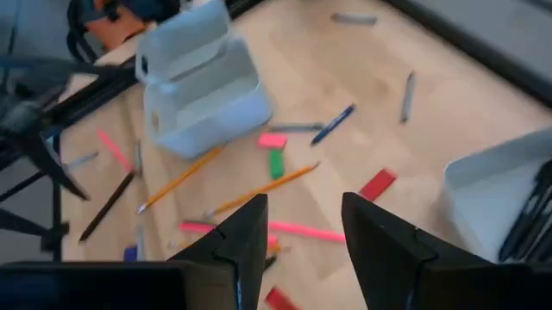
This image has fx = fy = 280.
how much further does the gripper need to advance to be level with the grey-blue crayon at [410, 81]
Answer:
33 centimeters
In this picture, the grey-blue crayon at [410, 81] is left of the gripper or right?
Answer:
Right
